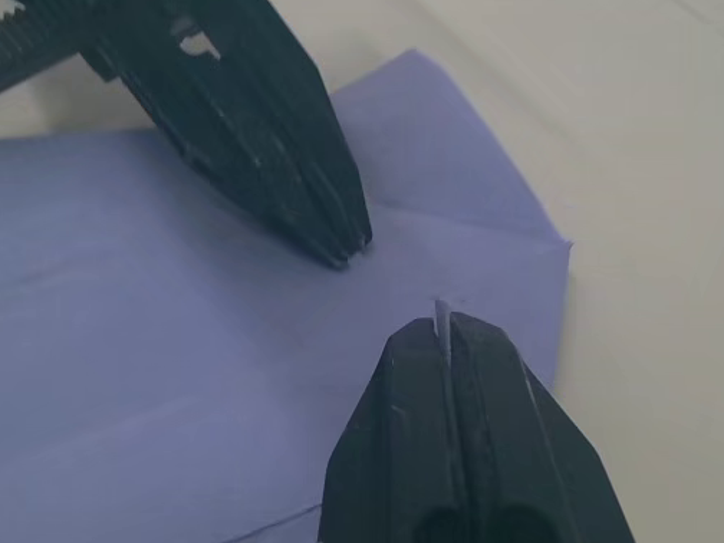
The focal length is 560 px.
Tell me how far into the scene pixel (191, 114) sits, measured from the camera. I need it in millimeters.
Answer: 118 millimeters
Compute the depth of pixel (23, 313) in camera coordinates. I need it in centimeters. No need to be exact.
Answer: 11 centimeters
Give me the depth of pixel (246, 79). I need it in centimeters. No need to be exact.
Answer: 12 centimeters
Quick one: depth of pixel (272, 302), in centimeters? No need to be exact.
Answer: 12 centimeters
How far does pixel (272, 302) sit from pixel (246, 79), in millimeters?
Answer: 47 millimeters
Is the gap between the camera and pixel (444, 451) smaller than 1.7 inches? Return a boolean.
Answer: false
